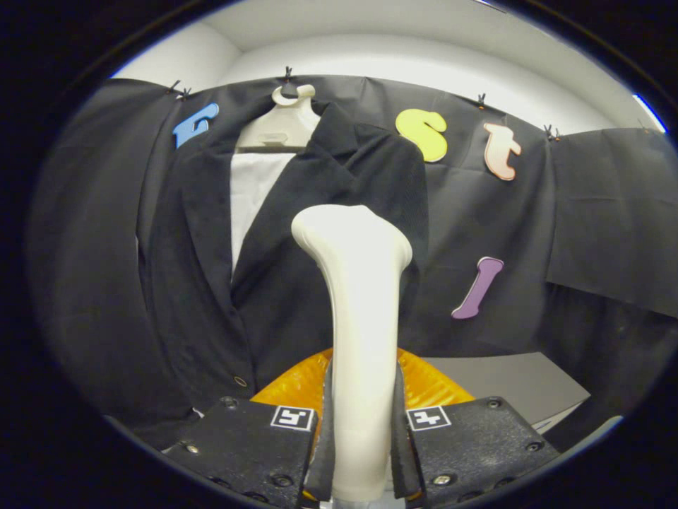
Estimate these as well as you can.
1. What's the camera depth reading for the white shirt @ (250, 191) (millimeters)?
It's 249 mm away.
2. What's the camera depth reading for the spot at pixel (188, 256) (millimeters)?
It's 258 mm away.
3. What's the camera depth reading for the black jacket @ (275, 268) (millimeters)?
It's 250 mm away.
